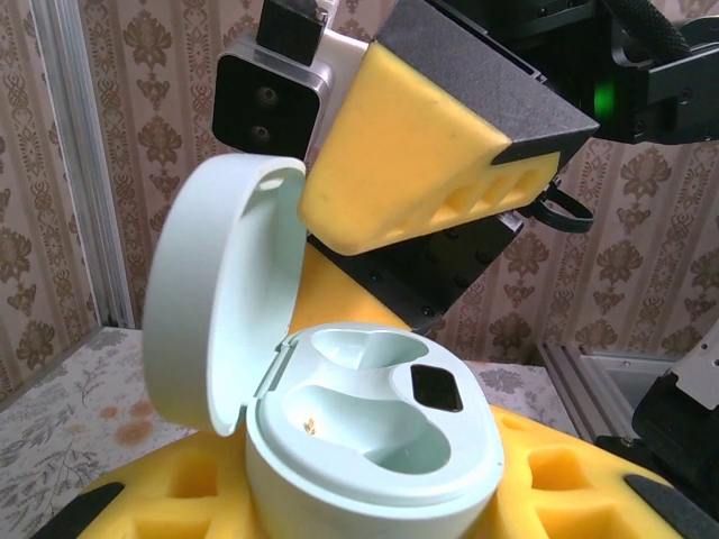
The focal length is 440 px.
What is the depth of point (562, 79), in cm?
21.0
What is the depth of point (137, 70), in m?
0.615
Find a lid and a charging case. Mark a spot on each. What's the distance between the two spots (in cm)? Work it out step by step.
Lid: pixel (203, 286), depth ≈ 5.9 cm
Charging case: pixel (373, 437), depth ≈ 7.4 cm
Gap in the image plane ≈ 3.5 cm
Depth gap = 7.4 - 5.9 = 1.5 cm
Straight-line distance = √(gap in the image plane² + depth gap²) = √(3.5² + 1.5²) = 3.8 cm
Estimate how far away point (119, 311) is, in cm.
75.2
